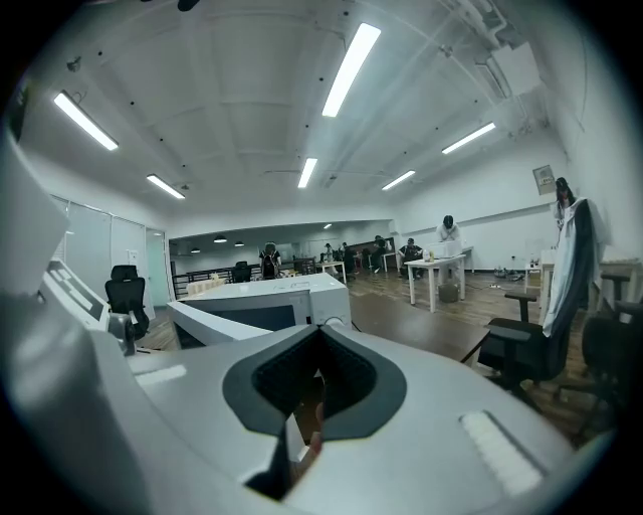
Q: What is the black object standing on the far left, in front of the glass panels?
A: An office chair
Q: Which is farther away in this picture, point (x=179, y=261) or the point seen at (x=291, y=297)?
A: point (x=179, y=261)
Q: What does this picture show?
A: A wide fisheye view of a white-walled room with office chairs, white tables and several people in the background, seen past pale equipment close to the camera.
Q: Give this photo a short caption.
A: Fisheye view of a busy workspace
